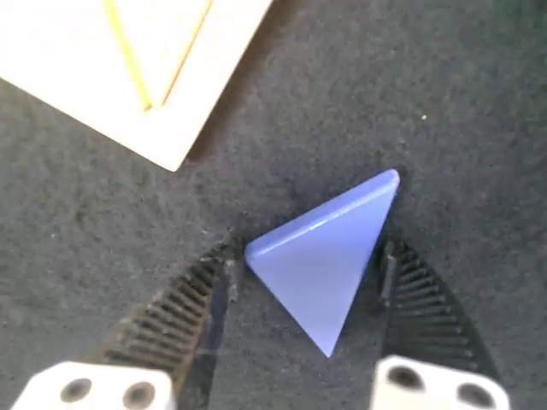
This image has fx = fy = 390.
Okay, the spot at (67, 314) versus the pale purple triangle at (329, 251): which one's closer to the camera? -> The pale purple triangle at (329, 251).
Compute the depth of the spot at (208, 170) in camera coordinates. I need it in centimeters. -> 10.4 cm, roughly.
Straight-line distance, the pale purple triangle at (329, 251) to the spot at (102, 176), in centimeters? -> Straight line: 6.6 cm.
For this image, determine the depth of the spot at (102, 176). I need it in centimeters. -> 10.7 cm.
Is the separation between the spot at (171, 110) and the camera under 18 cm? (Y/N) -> Y.
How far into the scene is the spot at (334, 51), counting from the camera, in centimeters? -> 8.8 cm, roughly.
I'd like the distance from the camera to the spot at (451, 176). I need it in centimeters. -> Maybe 10.0 cm.
